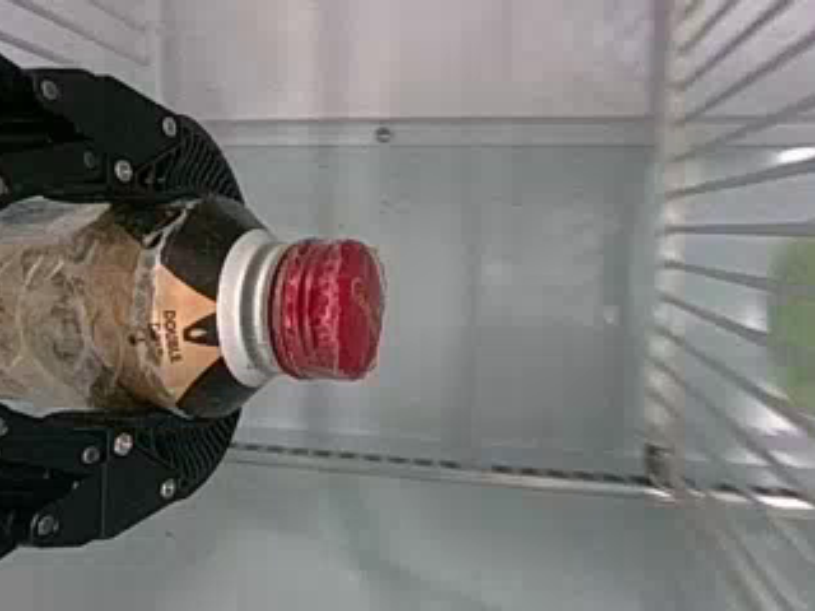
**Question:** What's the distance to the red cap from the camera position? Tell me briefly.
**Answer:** That's 14.6 centimetres.

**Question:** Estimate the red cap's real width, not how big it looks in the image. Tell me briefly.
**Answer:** Around 3.1 centimetres across.

